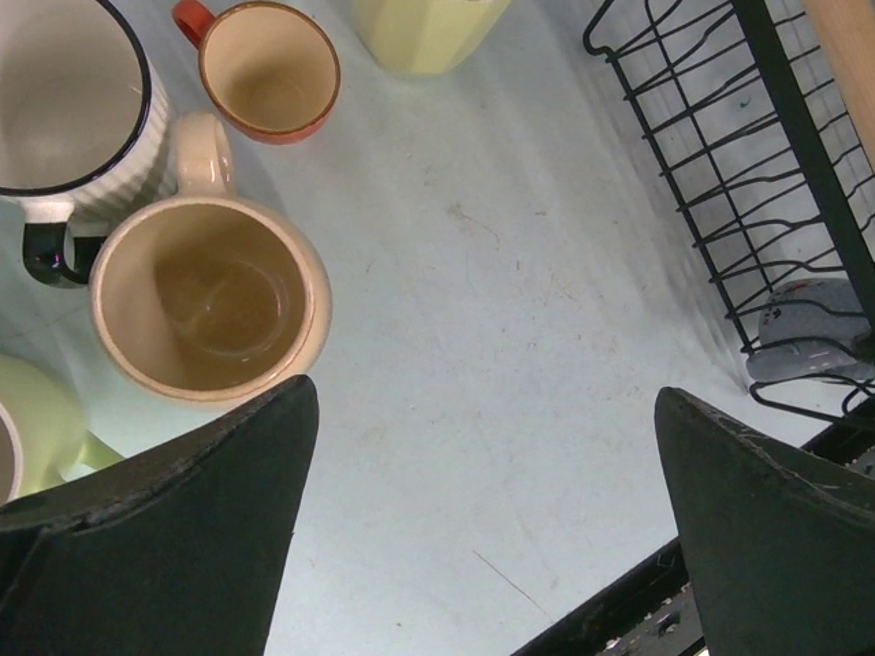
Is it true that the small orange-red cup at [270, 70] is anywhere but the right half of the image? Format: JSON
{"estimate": "yes"}
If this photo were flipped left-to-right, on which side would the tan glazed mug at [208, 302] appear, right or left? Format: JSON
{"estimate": "right"}
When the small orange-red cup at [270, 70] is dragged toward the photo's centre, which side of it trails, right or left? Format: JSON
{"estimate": "left"}
